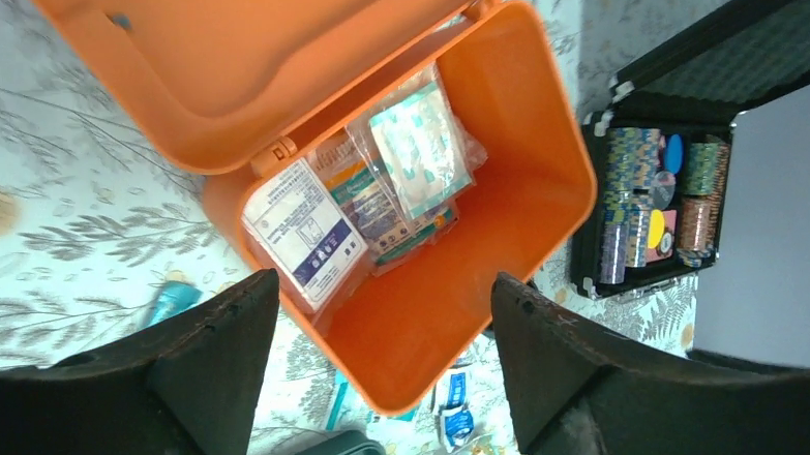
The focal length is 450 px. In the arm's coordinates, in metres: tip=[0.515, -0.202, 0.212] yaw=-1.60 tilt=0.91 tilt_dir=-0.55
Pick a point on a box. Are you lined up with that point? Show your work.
Box: at (244, 58)
Where the gripper would land if lowered vertically: (252, 228)
Error right in the picture ≈ -0.016 m
Error up in the picture ≈ 0.090 m
Picture right, in the arm's axes = (cos(yaw), sin(yaw)) = (cos(-1.60), sin(-1.60)) = (-0.029, -1.000)
Picture up, in the arm's axes = (-sin(yaw), cos(yaw)) = (1.000, -0.029)
Move = error right × picture right + error up × picture up = -0.016 × (-0.029, -1.000) + 0.090 × (1.000, -0.029) = (0.090, 0.013) m
New position = tip + move = (0.515, -0.202) + (0.090, 0.013) = (0.605, -0.189) m
Length of the move = √(0.090² + 0.013²) = 0.091 m
Lined up (within 0.02 m)? 0.091 ≥ 0.02, so no
